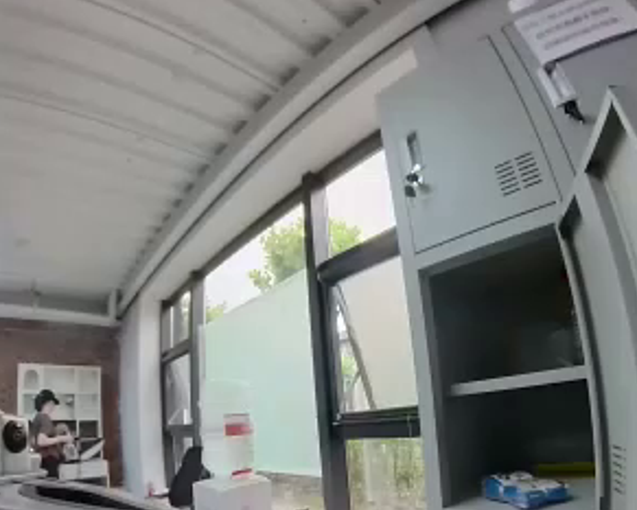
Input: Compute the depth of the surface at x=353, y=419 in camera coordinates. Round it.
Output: Around 142 cm.
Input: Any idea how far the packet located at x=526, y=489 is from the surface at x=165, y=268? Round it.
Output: Just about 325 cm.
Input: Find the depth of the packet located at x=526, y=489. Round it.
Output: 35 cm.
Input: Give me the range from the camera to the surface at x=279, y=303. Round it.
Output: 213 cm.
